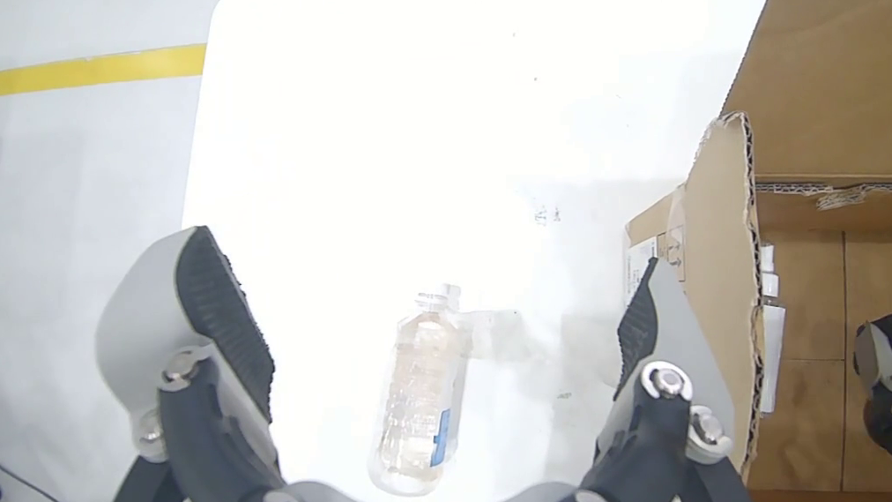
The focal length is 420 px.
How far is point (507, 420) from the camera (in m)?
0.391
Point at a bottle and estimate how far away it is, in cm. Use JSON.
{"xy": [412, 450], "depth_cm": 40.3}
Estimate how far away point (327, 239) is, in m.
0.444
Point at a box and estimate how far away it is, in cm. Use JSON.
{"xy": [858, 146], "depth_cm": 19.8}
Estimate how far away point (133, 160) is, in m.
1.244
